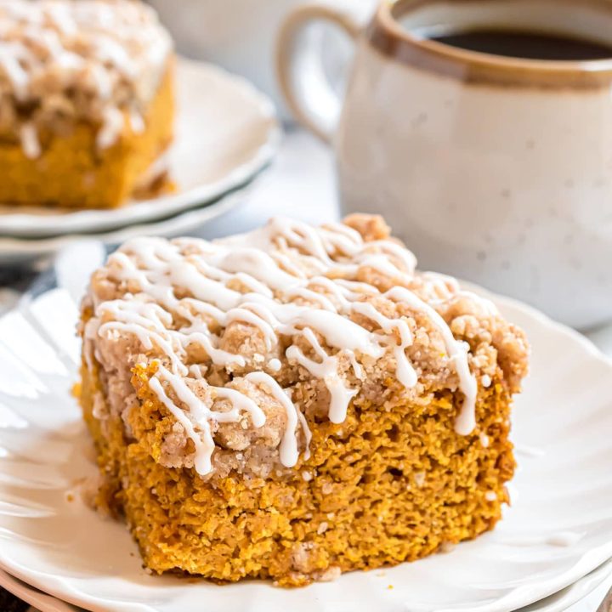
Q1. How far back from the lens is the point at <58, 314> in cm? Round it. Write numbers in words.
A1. thirty-eight centimetres

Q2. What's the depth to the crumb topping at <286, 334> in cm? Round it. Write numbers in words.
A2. thirty-two centimetres

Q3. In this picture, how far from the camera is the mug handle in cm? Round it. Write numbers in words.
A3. forty-eight centimetres

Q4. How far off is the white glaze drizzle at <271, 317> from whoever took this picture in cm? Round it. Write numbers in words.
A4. thirty-two centimetres

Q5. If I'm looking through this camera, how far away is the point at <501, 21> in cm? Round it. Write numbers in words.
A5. forty-three centimetres

